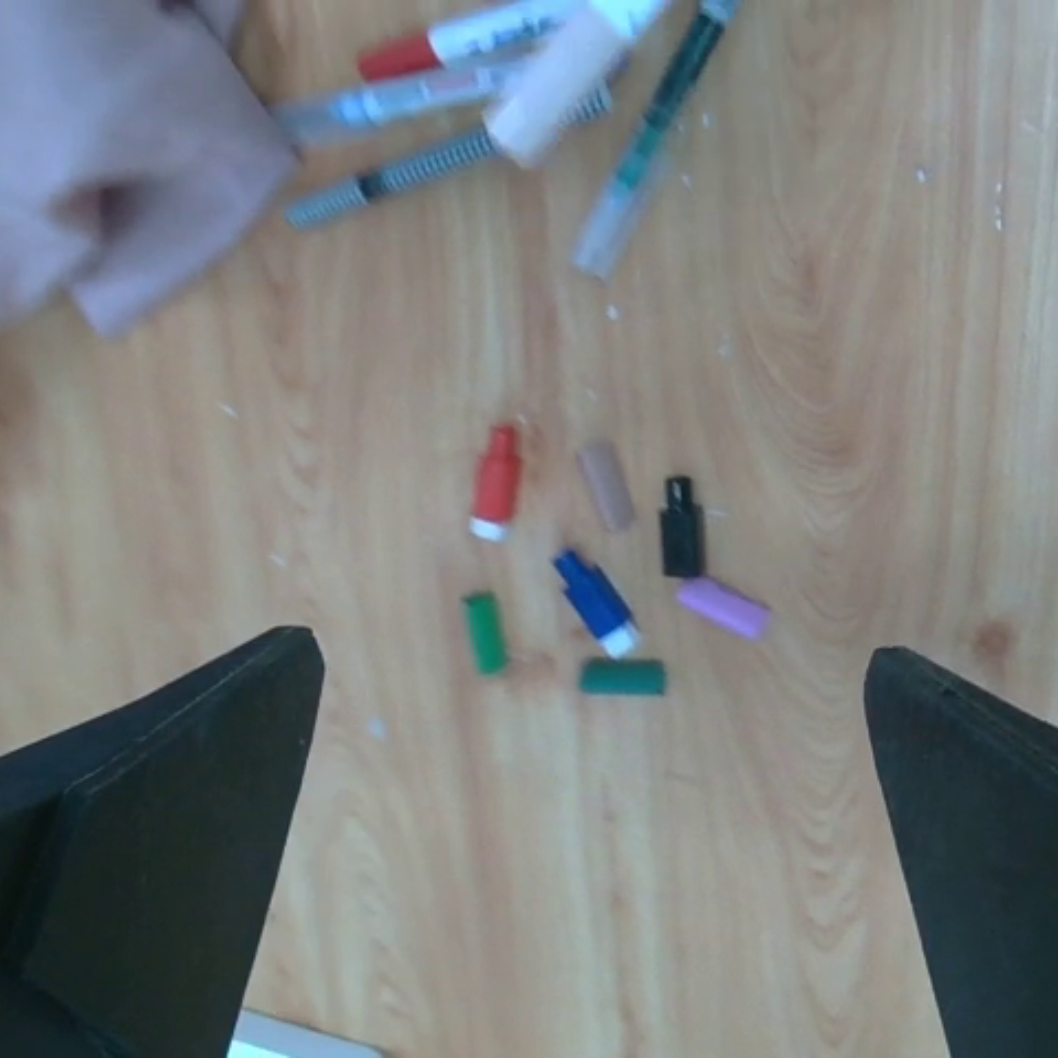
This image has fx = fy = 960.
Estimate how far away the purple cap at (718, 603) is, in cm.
32.0
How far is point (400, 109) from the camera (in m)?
0.320
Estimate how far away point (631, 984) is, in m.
0.388
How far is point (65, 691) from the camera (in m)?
0.479
